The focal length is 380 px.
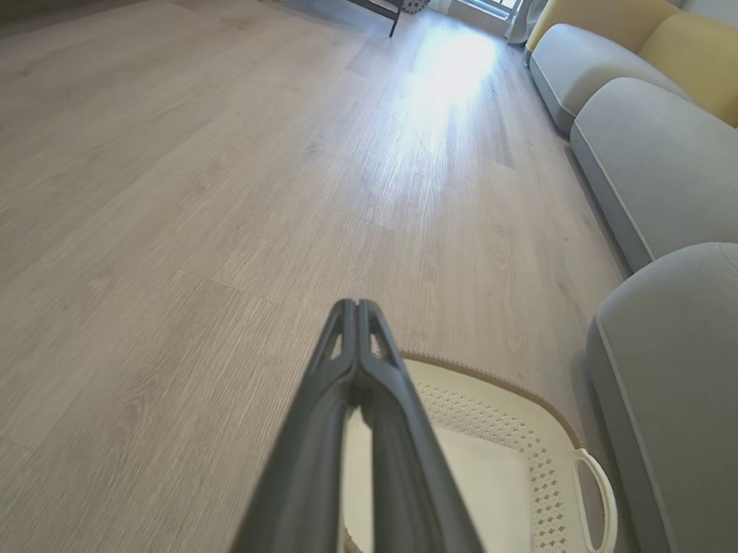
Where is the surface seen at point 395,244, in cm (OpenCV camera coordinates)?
(5.8, -7.3, 85.3)

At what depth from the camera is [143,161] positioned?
2.579 feet

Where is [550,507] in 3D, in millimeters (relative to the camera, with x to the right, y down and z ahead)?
(220, 282, 458)

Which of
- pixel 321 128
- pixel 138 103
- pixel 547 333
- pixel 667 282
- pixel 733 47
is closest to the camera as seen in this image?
pixel 667 282

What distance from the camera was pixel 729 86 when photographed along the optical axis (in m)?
1.564

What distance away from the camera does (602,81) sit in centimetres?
159.1

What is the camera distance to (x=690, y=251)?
0.582 meters

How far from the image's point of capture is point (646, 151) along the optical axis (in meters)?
1.108

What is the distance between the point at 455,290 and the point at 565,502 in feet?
1.451

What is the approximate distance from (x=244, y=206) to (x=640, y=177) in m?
1.121

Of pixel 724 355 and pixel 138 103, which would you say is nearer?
pixel 724 355

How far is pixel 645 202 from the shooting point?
1.035m

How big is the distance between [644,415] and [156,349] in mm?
708

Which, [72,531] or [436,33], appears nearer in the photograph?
[72,531]

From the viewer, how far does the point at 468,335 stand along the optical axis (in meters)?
0.736

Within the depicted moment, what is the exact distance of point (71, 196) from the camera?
66.7 centimetres

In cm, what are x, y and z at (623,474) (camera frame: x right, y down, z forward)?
(38.1, 29.7, 55.7)

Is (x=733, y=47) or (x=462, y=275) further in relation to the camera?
(x=733, y=47)

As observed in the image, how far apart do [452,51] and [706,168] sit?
6.040 ft

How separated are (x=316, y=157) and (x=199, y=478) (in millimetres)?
792

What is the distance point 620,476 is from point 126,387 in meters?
0.723

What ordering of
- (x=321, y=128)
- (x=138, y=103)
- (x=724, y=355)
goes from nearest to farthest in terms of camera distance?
(x=724, y=355) → (x=138, y=103) → (x=321, y=128)

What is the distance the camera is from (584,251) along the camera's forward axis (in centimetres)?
110.0
